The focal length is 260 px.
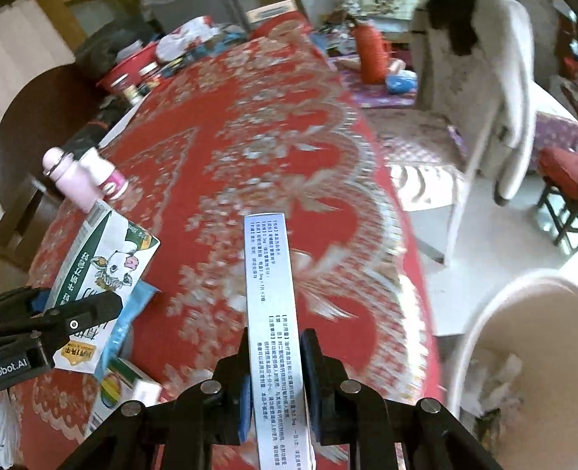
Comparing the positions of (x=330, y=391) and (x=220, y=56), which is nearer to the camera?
(x=330, y=391)

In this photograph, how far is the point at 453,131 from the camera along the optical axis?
71.0 centimetres

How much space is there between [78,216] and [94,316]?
513 mm

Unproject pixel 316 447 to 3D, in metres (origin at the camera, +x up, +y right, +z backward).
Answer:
(-0.135, 0.020, -0.129)

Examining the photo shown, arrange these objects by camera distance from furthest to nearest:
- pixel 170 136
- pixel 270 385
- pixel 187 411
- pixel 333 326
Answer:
pixel 170 136, pixel 333 326, pixel 270 385, pixel 187 411

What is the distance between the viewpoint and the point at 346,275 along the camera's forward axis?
0.658 feet

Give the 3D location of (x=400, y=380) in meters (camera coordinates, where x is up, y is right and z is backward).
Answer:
(-0.092, 0.076, -0.142)

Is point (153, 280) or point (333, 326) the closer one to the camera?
point (333, 326)

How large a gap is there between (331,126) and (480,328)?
0.297 meters

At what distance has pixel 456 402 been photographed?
0.149 m

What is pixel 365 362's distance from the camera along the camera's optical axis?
157 mm

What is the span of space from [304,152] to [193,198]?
0.152 metres

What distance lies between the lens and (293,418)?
0.072 meters

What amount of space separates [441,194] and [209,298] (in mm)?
667

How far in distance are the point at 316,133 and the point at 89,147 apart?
1.019 m

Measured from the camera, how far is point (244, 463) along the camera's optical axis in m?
0.130

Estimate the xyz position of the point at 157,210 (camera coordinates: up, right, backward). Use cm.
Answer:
(3.8, -18.3, -33.6)

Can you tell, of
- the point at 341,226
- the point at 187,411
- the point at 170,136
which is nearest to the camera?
the point at 187,411

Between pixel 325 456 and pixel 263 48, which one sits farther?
pixel 263 48

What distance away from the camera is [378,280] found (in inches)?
7.49

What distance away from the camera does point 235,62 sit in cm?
60.8

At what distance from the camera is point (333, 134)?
322 millimetres

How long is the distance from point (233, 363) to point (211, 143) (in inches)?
15.49
